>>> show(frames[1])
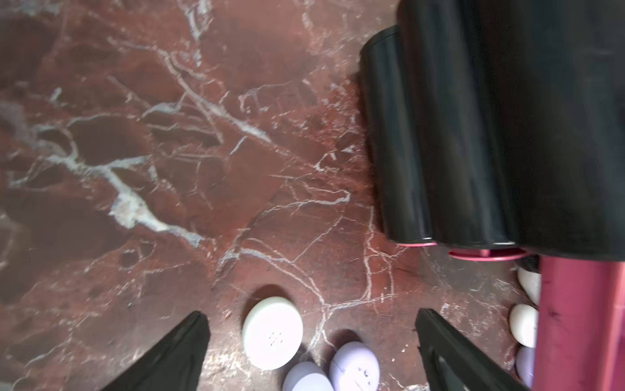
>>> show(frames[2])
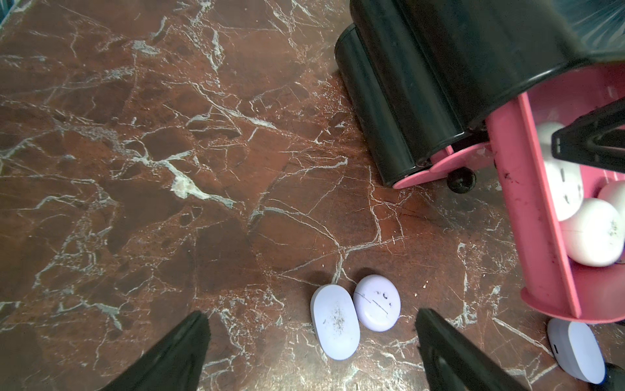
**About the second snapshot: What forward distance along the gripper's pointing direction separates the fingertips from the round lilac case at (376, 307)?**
84 millimetres

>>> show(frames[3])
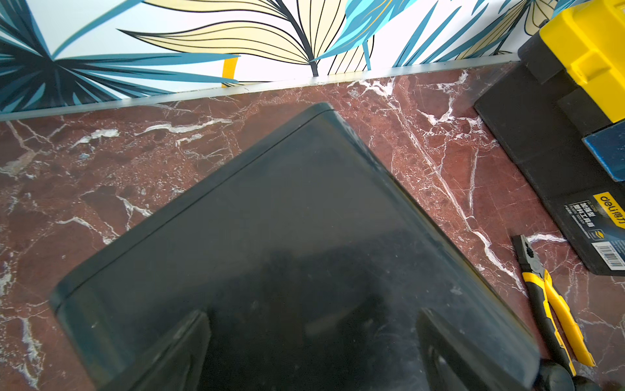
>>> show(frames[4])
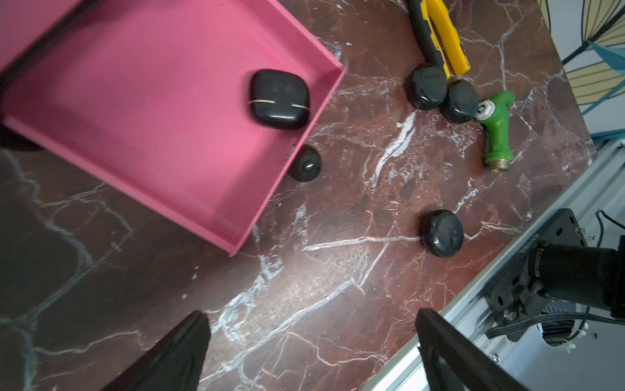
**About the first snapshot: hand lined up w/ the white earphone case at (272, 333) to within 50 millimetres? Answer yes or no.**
no

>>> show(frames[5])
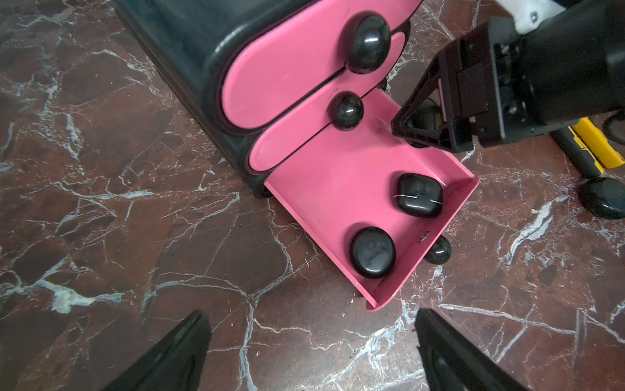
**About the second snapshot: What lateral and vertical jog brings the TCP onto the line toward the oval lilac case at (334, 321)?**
right by 20 millimetres, down by 98 millimetres

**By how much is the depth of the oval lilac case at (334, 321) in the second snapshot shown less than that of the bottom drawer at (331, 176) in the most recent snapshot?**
54 millimetres

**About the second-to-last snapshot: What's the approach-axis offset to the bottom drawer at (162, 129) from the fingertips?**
110 millimetres

